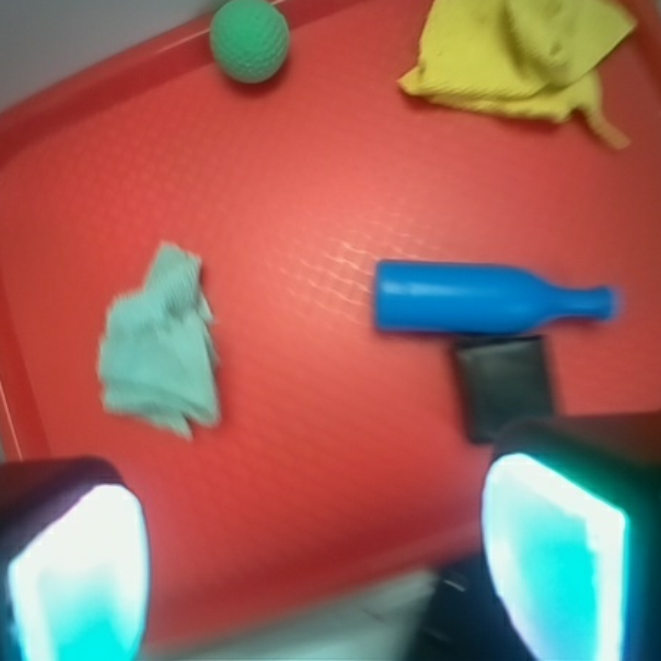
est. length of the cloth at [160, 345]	8.6 cm.
